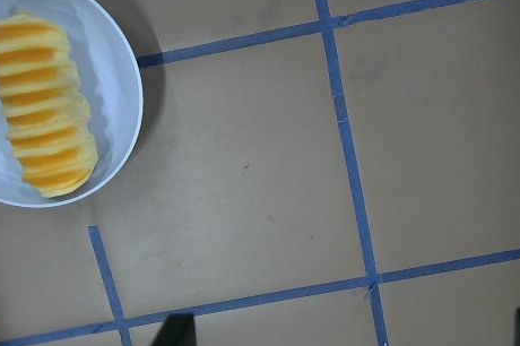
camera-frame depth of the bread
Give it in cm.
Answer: 42.6
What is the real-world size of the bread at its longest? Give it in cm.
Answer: 15.1
